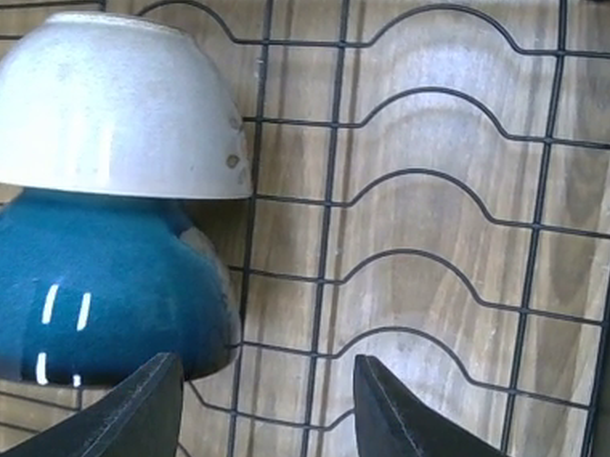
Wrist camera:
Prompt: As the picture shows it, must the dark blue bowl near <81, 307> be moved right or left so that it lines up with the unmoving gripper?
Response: right

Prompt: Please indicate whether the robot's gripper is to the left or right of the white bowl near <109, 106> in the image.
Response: right

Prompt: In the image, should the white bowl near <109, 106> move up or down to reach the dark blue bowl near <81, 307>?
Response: down

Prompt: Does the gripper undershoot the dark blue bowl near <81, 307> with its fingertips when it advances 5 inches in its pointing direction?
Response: No

